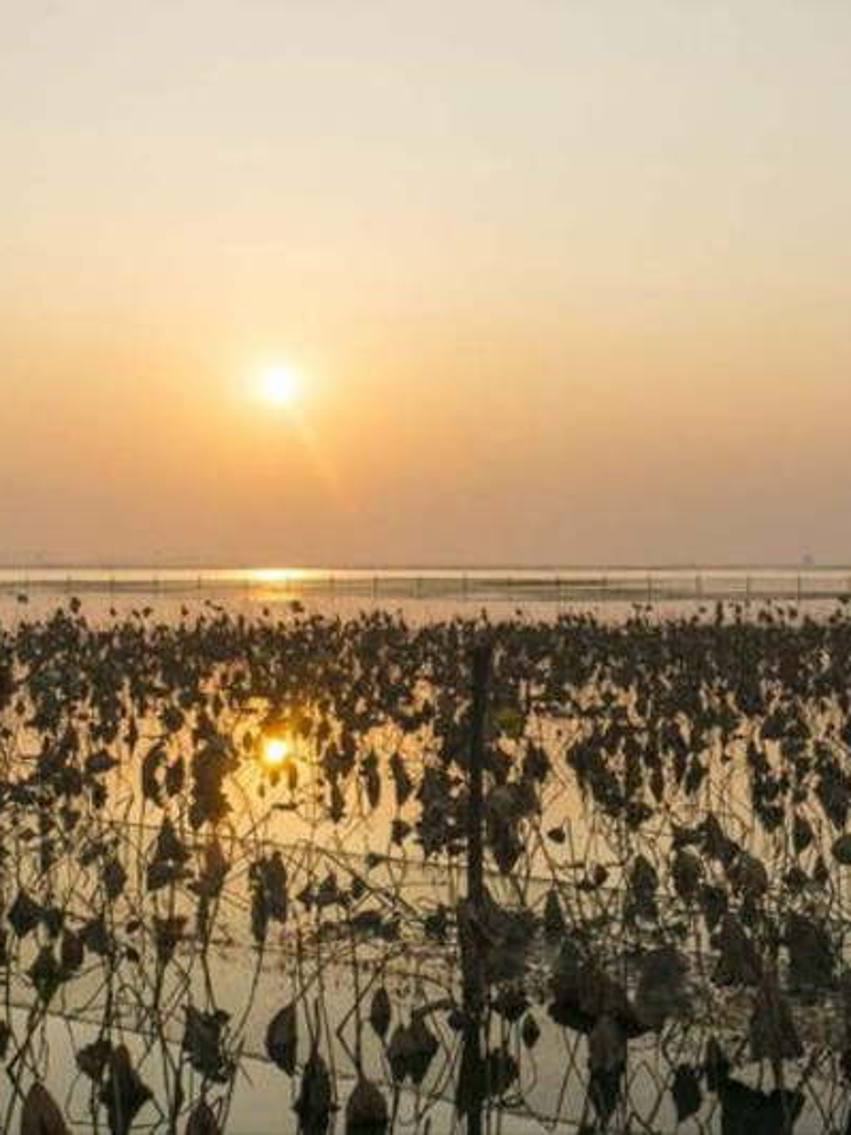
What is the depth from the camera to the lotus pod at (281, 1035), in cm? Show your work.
Edge pixels: (288, 1003), (288, 1075)
Real span across the view ≈ 30.5 cm
Span in the image = 1075 − 1003 = 72 px
Focal length ≈ 1620 px
Depth = focal length × real span ÷ span in the image = 1620 × 30.5 ÷ 72 = 686.2 cm
